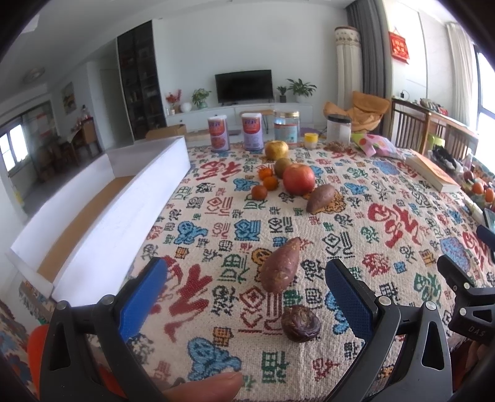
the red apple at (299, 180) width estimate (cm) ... 6
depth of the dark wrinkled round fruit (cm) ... 16
